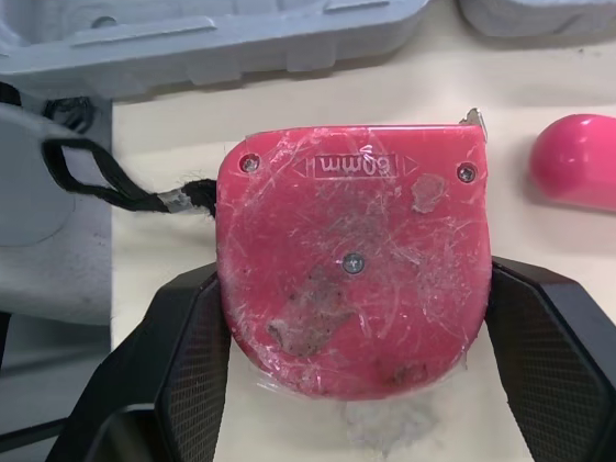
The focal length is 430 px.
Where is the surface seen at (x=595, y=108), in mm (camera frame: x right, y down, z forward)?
(81, -35, 119)

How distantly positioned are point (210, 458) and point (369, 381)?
0.033 metres

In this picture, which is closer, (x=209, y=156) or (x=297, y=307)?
(x=297, y=307)

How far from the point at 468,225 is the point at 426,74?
0.055 meters

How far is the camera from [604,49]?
0.406ft

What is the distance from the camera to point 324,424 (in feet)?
0.342

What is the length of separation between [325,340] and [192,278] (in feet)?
0.101

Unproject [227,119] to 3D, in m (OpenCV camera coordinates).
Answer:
(-0.022, -0.031, 0.120)

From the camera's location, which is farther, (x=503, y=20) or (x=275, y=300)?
(x=503, y=20)

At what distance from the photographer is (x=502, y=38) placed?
0.124 meters

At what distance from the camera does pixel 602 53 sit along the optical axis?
123 mm

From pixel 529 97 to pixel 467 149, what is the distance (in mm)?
48

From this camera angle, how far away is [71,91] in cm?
11.1

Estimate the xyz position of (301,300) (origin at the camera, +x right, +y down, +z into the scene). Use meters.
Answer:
(-0.001, 0.014, 0.087)

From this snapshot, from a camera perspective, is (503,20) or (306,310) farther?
(503,20)

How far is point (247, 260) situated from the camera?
8.9 centimetres

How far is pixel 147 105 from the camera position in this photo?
12.1 centimetres

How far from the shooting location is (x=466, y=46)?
123 millimetres

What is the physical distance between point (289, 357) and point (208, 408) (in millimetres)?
18

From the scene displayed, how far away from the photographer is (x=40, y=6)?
0.387ft
